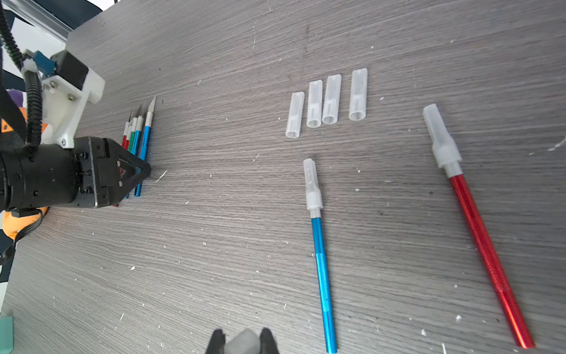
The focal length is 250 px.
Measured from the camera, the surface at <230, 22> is 0.33m away.
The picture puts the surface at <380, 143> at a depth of 0.22m.
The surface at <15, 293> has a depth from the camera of 0.41m.
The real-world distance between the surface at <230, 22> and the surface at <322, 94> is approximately 0.18m.
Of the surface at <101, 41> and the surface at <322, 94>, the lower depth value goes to the surface at <322, 94>.
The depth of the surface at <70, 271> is 0.35m.
